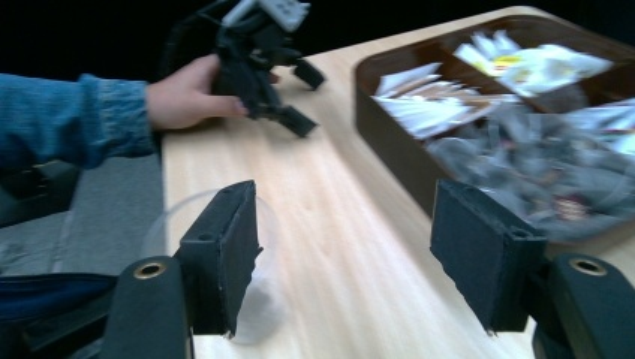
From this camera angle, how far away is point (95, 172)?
4.182ft

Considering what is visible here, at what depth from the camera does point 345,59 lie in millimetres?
467

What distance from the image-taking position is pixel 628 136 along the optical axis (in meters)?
0.26

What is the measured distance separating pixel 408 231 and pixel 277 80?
0.25 meters

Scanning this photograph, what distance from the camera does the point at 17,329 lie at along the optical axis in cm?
30.1

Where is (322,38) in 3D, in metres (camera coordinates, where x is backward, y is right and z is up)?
(-0.836, 0.015, 0.363)

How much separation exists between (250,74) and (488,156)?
0.732 feet

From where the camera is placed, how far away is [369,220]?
278mm

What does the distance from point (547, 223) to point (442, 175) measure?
69 mm

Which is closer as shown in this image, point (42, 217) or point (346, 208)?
point (346, 208)

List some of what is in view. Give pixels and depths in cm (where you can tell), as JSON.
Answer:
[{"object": "box", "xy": [390, 141], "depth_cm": 28.9}, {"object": "cup", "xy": [262, 298]}]

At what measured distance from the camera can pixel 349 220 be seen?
28.0 cm

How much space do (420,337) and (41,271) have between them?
121.2 cm

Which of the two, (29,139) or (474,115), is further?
(29,139)

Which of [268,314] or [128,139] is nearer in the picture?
[268,314]

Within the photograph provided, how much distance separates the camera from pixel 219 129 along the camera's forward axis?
0.38 meters

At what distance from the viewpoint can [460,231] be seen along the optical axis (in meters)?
0.09

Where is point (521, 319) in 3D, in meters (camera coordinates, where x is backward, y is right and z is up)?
(-0.075, 0.048, -0.033)
